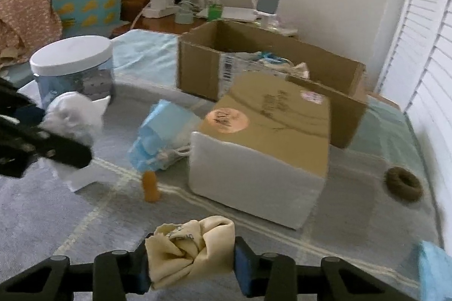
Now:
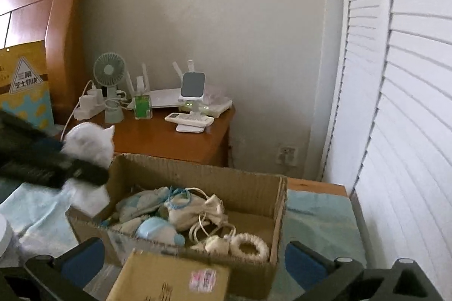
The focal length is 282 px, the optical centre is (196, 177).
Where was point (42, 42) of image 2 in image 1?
out of view
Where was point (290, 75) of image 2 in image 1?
[353, 21]
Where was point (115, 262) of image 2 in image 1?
[212, 95]
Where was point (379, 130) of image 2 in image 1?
[434, 62]
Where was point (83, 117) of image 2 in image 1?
[152, 15]
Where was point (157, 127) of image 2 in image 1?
hidden
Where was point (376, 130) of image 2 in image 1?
[432, 63]
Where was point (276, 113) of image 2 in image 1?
[334, 52]
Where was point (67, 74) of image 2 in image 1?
out of view
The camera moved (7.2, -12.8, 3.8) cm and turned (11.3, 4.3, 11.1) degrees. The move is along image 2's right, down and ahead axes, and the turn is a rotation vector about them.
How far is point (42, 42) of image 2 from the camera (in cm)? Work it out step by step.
Same point in image 1: out of view, so can't triangulate
Estimated depth ≈ 70.2 cm
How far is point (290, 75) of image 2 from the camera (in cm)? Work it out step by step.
Same point in image 1: (353, 21)
Lens distortion: too large to triangulate
Estimated depth ≈ 82.3 cm
